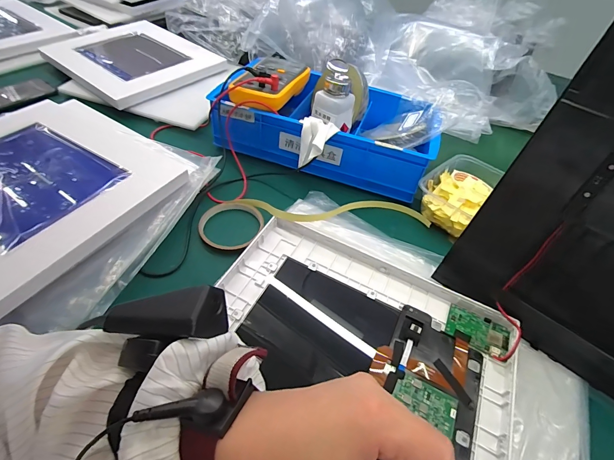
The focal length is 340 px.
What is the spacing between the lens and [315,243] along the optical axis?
0.432m

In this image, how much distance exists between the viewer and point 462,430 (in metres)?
0.304

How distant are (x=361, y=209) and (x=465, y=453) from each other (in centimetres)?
29.9

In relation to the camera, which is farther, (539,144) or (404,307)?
(404,307)

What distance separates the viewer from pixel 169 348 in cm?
17.5

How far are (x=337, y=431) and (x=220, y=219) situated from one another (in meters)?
0.358

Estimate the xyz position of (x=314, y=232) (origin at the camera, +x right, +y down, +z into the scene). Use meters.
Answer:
(0.009, 0.002, 0.435)

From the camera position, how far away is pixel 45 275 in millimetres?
338

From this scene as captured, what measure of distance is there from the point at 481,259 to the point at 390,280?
10.2 centimetres

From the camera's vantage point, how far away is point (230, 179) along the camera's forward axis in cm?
52.2

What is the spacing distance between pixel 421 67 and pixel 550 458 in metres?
0.698

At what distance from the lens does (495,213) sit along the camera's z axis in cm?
33.9

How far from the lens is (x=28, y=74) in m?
0.647

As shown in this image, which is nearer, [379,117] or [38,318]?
[38,318]

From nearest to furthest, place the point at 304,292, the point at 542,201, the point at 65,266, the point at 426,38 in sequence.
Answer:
the point at 542,201
the point at 65,266
the point at 426,38
the point at 304,292

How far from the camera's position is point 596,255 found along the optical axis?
1.028 feet

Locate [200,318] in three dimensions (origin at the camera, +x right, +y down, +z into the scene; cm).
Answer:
(-5.8, 4.8, 18.5)

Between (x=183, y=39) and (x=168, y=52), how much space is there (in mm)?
53

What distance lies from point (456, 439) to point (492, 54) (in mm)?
677

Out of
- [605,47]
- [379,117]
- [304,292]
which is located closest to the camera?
[605,47]

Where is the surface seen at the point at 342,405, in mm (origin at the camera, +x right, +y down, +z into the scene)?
(16, 79, 156)

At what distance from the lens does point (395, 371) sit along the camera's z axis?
1.071 feet

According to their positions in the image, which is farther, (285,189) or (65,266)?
(285,189)
